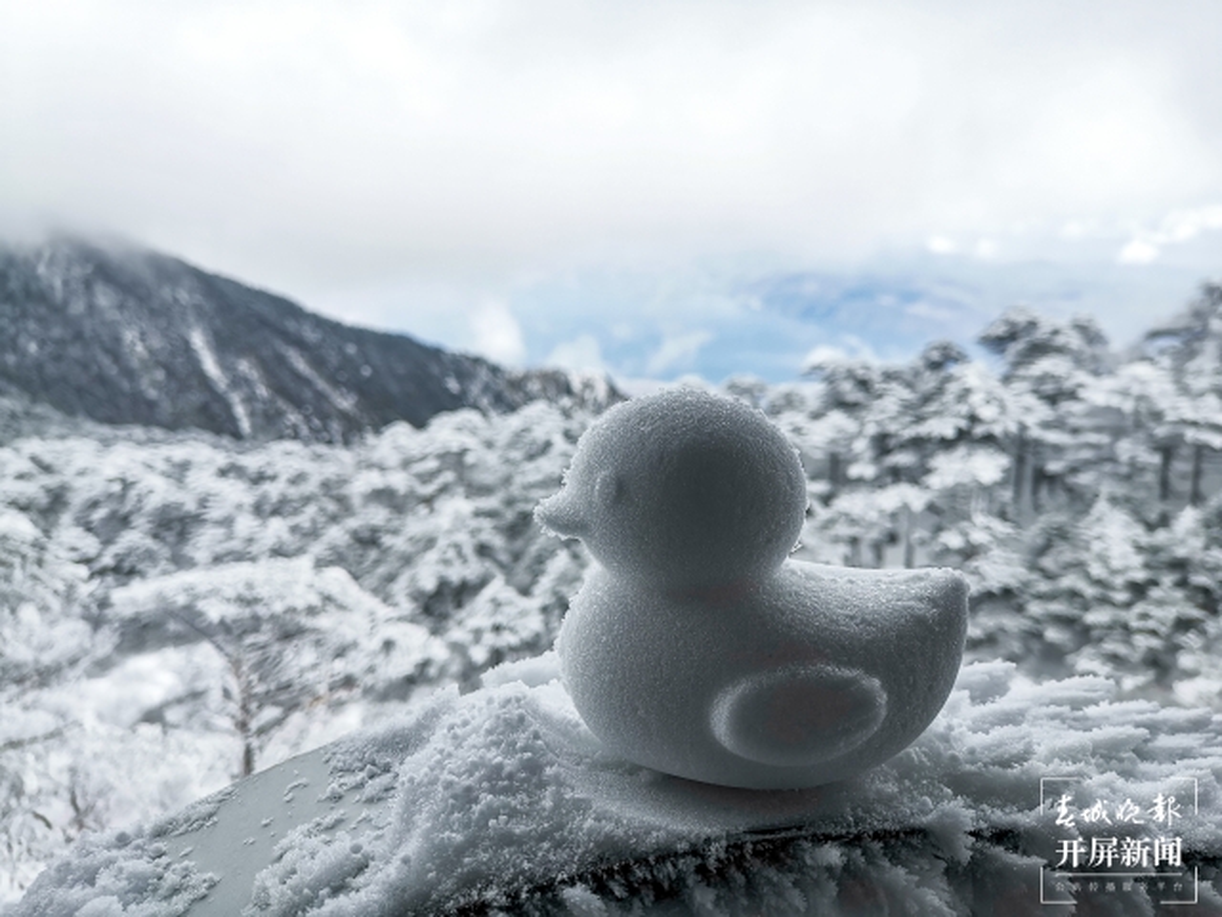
Q1. To pick up the snow duck sculpture, how wide is it across, in centimetres? Leave out the unit.
A1. 9.4

Q2. How far into the scene is the snow duck sculpture, counting from the camera, in centimetres? Leave out the unit.
A2. 19.4

